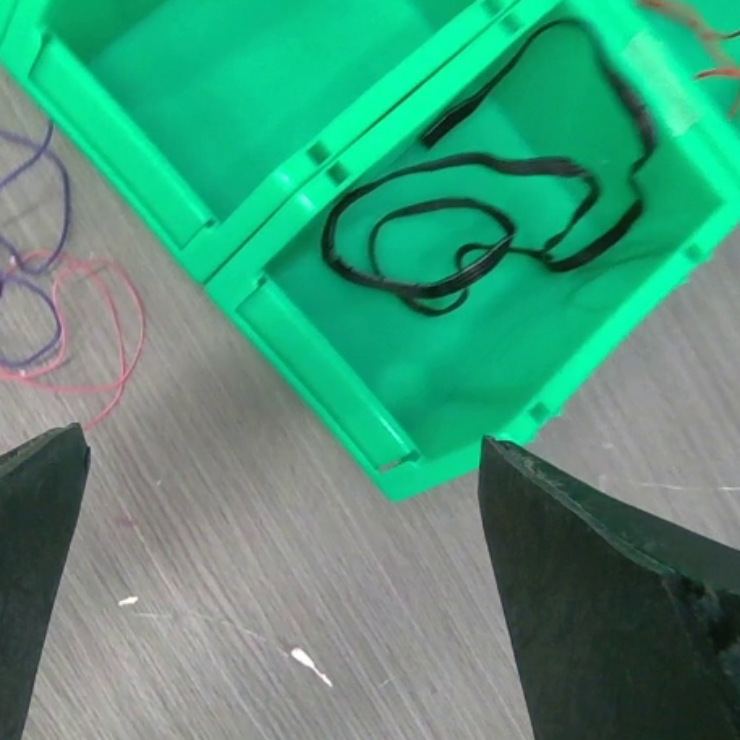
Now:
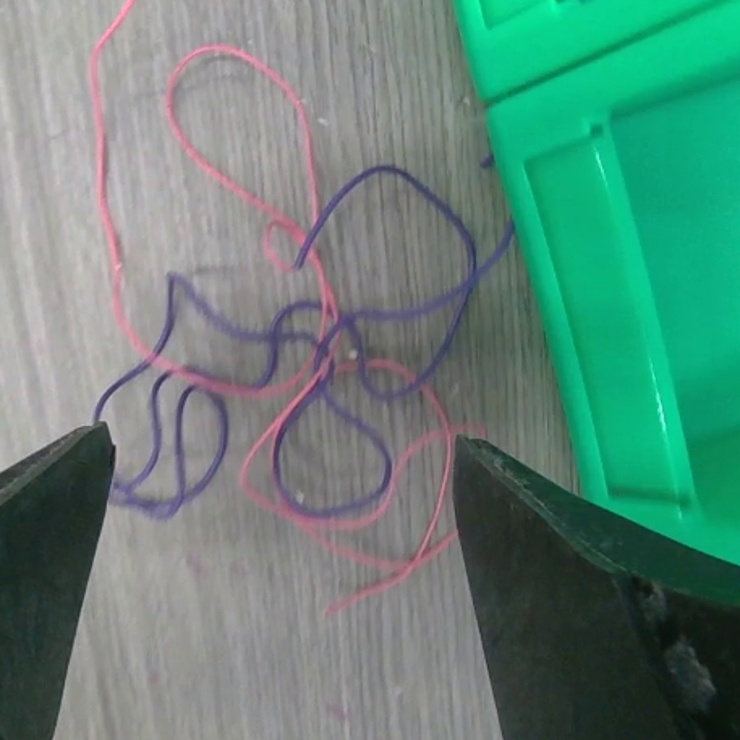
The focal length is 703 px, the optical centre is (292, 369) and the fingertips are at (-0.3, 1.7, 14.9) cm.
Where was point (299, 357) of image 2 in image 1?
out of view
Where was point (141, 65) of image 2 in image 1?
out of view
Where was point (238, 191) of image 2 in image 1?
out of view
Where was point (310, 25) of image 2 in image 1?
out of view
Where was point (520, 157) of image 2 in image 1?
[25, 76]
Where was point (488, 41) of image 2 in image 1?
out of view
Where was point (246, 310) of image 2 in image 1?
out of view
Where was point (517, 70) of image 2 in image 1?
out of view
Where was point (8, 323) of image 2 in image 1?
out of view
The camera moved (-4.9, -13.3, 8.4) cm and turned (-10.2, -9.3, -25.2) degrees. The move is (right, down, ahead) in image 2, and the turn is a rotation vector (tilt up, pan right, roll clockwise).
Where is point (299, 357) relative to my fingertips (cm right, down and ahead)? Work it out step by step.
In image 1: out of view, so can't triangulate
Depth by eye ~ 21.9 cm
Right of the camera = (x - centre x) * depth / focal length = (299 - 292) * 21.9 / 703 = 0.2 cm
Down from the camera = (y - centre y) * depth / focal length = (357 - 369) * 21.9 / 703 = -0.4 cm
Offset = (right, down, depth) - fingertips = (0.2, -0.4, 21.9) - (-0.3, 1.7, 14.9) = (0.5, -2.1, 7.0) cm
Would the fingertips close on that exact spot? no
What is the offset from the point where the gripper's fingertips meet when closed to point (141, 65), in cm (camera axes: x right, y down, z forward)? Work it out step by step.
In image 1: out of view, so can't triangulate
Depth by eye ~ 20.5 cm
Right of the camera = (x - centre x) * depth / focal length = (141 - 292) * 20.5 / 703 = -4.4 cm
Down from the camera = (y - centre y) * depth / focal length = (65 - 369) * 20.5 / 703 = -8.9 cm
Offset = (right, down, depth) - fingertips = (-4.4, -8.9, 20.5) - (-0.3, 1.7, 14.9) = (-4.1, -10.6, 5.6) cm
Would the fingertips close on that exact spot? no
